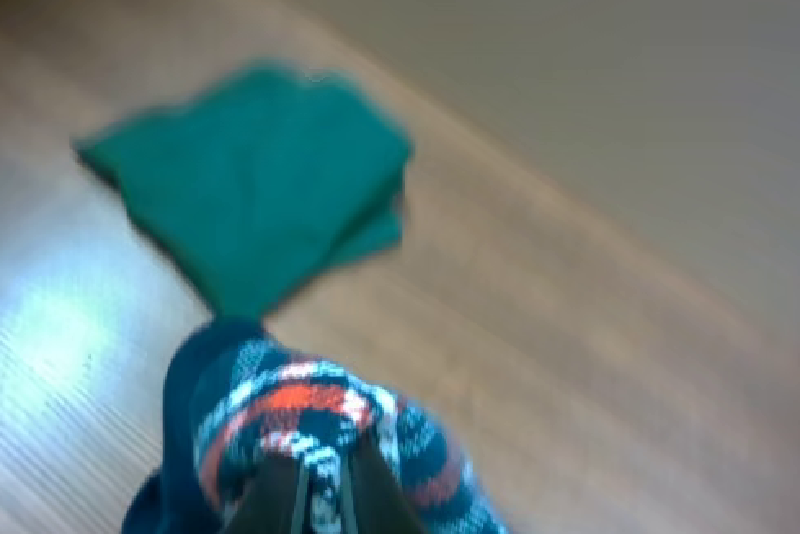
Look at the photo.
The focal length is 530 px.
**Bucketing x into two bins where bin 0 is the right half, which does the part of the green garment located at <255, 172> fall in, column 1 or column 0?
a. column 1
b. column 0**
a

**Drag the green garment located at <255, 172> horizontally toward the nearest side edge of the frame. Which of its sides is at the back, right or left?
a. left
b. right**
b

